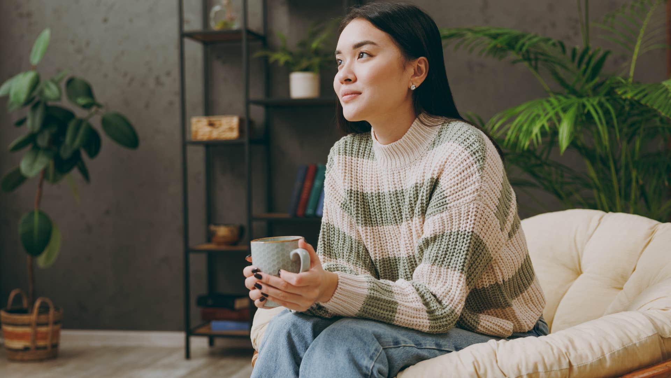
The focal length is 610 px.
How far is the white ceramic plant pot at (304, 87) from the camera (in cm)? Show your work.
Edges: (289, 85), (320, 85)
Physical size ≈ 14.4 cm
Size in the image = 320 − 289 = 31 px
Distance from the camera = focal length × physical size ÷ size in the image = 610 × 14.4 ÷ 31 = 283.4 cm
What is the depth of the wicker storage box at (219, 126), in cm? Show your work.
Edges: (190, 128), (242, 126)
Physical size ≈ 25.1 cm
Size in the image = √((242 − 190)² + (128 − 126)²) = 52 px
Distance from the camera = focal length × physical size ÷ size in the image = 610 × 25.1 ÷ 52 = 294.4 cm
